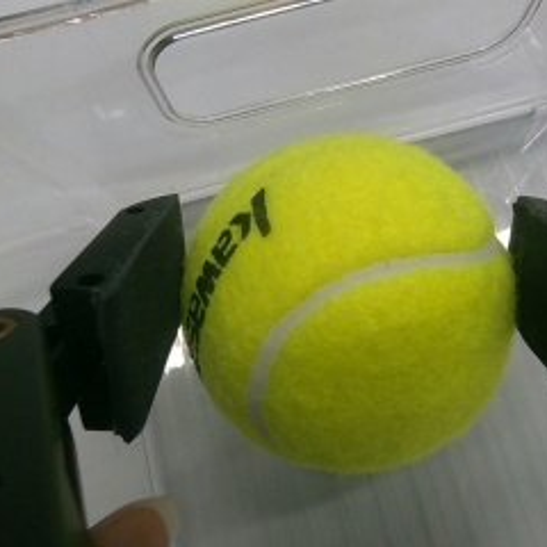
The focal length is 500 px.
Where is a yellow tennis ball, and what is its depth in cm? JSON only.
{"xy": [349, 304], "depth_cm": 6.6}
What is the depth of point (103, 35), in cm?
17.3
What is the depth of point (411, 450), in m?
0.082
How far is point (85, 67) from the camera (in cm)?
16.9
